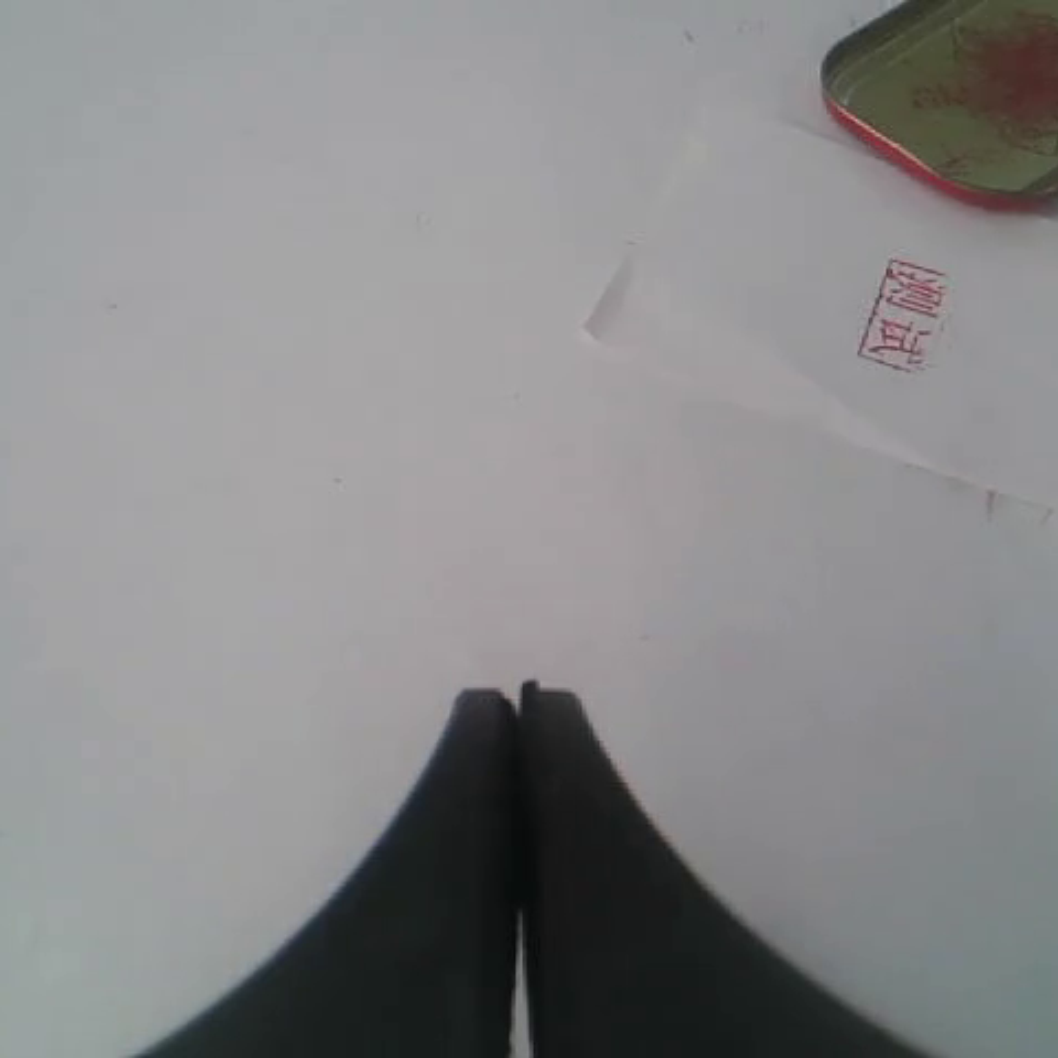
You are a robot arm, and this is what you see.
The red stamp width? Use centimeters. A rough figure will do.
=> 2 cm.
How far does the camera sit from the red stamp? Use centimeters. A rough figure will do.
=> 30 cm.
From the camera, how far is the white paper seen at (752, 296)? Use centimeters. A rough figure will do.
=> 30 cm.
